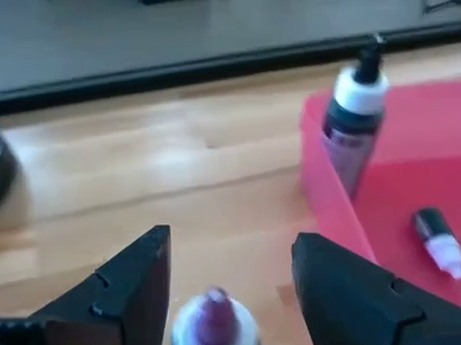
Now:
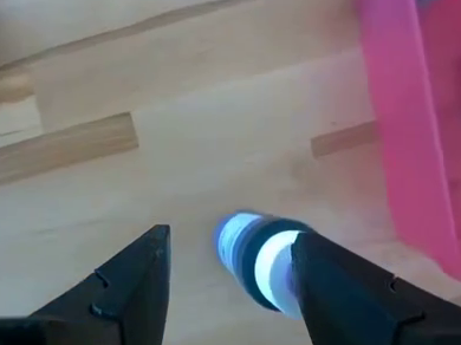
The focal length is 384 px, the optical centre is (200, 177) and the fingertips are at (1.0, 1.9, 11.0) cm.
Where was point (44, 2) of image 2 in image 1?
[67, 185]
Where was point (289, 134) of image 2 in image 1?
[257, 281]
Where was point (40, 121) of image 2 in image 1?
[38, 265]
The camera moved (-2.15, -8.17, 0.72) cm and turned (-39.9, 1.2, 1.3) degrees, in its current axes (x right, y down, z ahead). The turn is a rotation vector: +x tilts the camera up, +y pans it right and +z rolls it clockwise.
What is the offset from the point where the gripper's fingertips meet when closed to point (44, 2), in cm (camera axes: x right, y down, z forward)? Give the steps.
In image 1: (67, 185)
Lens distortion: small
Without the rotation = (67, 185) rotated by (39.9, -1.2, -1.3) degrees = (16, -127)
Parallax in y = -127 − 2 = -129 px
Pixels from centre = -127 − 177 = -304 px
Depth = (focal length × move down − pixels from centre × move ahead) ÷ parallax = (384 × (-8.17) − (-304) × 0.72) ÷ (-129) = (-3137.28 − (-218.88)) ÷ (-129) = -2918.4 ÷ (-129) = 22.6 cm
Right of the camera ≈ -9.3 cm
Down from the camera ≈ -10.4 cm
Offset = (right, down, depth) − fingertips = (-9.3, -10.4, 22.6) − (1.0, 1.9, 11.0) = (-10.3, -12.3, 11.6) cm
Between the fingers? no
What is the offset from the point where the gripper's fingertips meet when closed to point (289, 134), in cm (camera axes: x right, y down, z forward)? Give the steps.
In image 1: (257, 281)
Lens distortion: small
Without the rotation = (257, 281) rotated by (39.9, -1.2, -1.3) degrees = (251, -1)
Parallax in y = -1 − 134 = -135 px
Pixels from centre = -1 − 177 = -178 px
Depth = (focal length × move down − pixels from centre × move ahead) ÷ parallax = (384 × (-8.17) − (-178) × 0.72) ÷ (-135) = (-3137.28 − (-128.16)) ÷ (-135) = -3009.12 ÷ (-135) = 22.3 cm
Right of the camera = (x − centre x) × depth ÷ focal length = (289 − 200) × 22.3 ÷ 384 = 5.2 cm
Down from the camera = (y − centre y) × depth ÷ focal length = (134 − 177) × 22.3 ÷ 384 = -2.5 cm
Offset = (right, down, depth) − fingertips = (5.2, -2.5, 22.3) − (1.0, 1.9, 11.0) = (4.2, -4.4, 11.3) cm
Between the fingers? no
